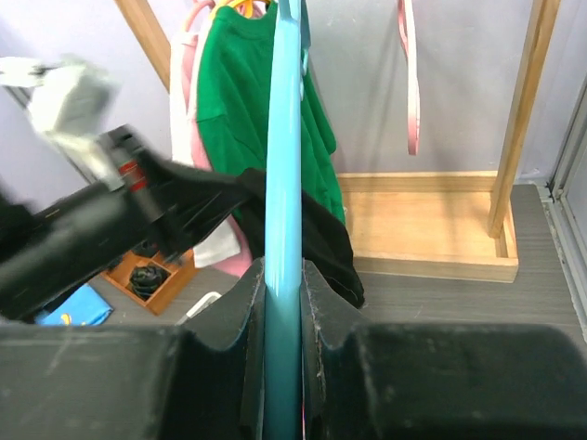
<question>distance from camera to pixel x=541, y=62 in millimeters? No need to be exact. Leave out the unit.</question>
<answer>435</answer>
<question>From where this photo was taken, how far away is pixel x=16, y=172 in millimeters? No need to be exact. Leave out the unit.</question>
<answer>879</answer>
<question>What's the distance to pixel x=410, y=224 from the camera position in millimeters? No need to be exact. Leave out the unit.</question>
<answer>768</answer>
